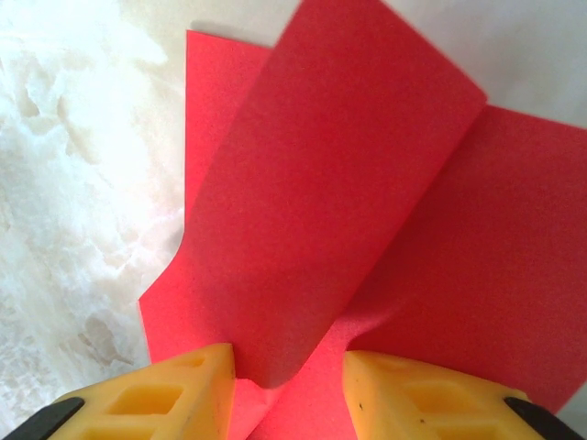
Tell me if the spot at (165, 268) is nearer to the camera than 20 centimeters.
yes
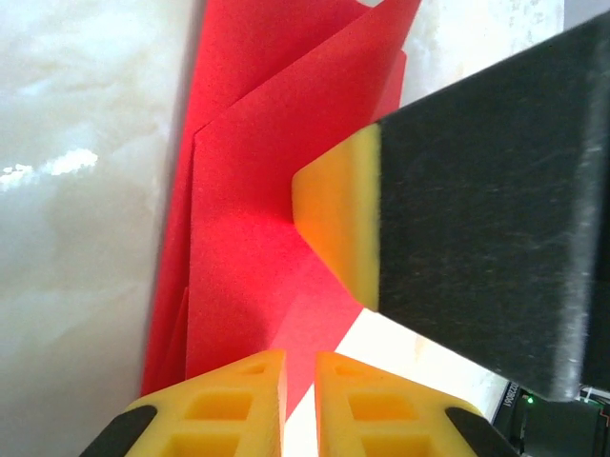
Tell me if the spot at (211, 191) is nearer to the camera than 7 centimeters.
no
